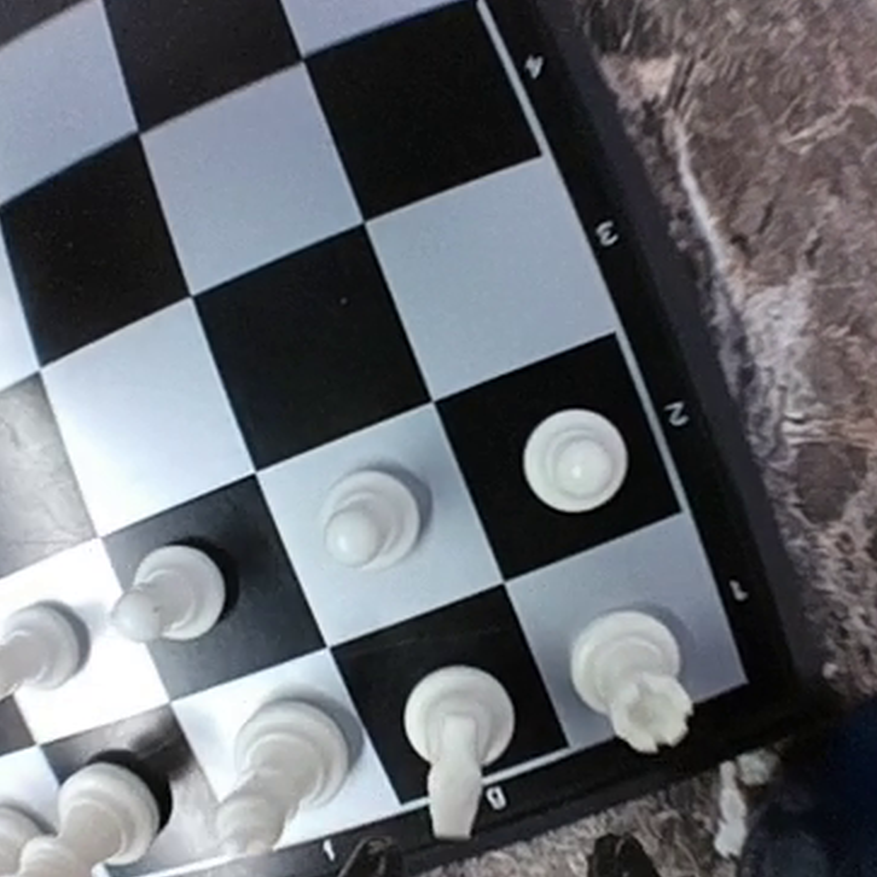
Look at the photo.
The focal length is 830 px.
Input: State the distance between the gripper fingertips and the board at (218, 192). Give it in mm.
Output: The board at (218, 192) is 113 millimetres away.
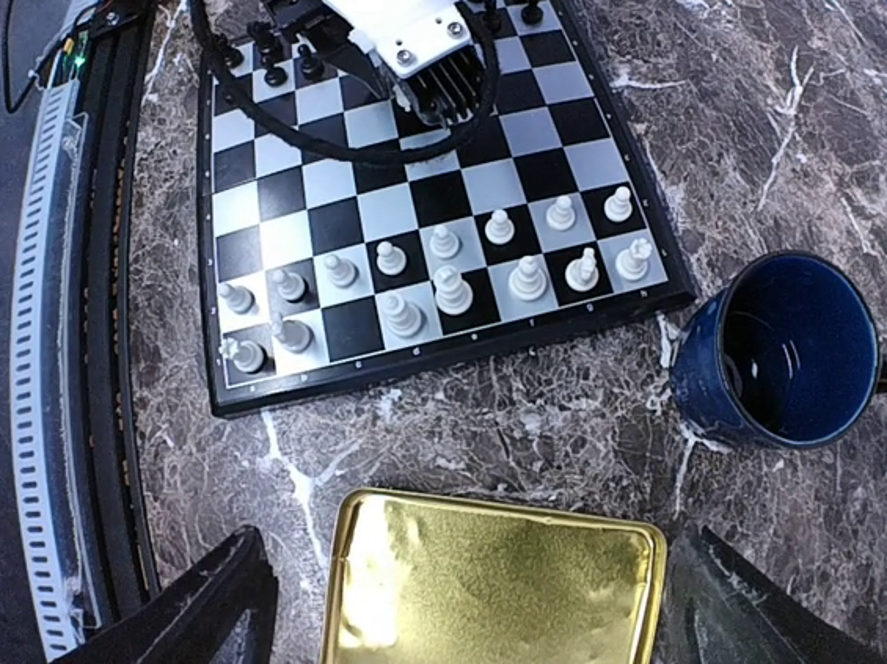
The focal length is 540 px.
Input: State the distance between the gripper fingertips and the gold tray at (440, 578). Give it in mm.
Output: The gold tray at (440, 578) is 194 millimetres away.
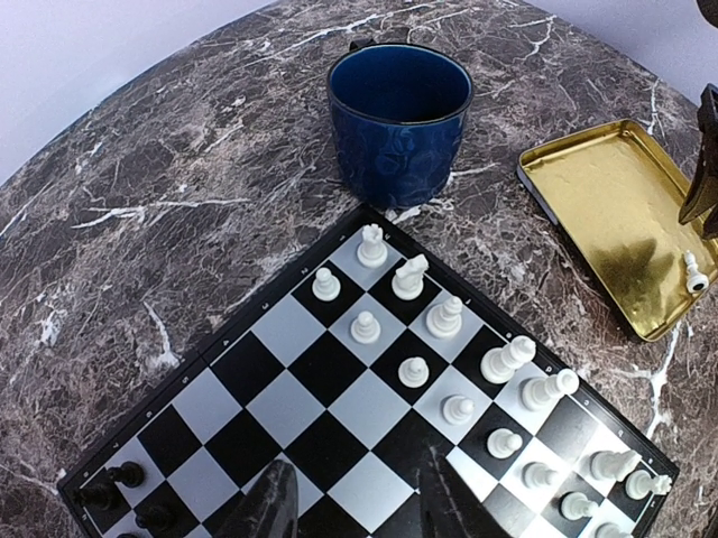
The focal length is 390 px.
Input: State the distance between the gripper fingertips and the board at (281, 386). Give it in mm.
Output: The board at (281, 386) is 115 millimetres away.
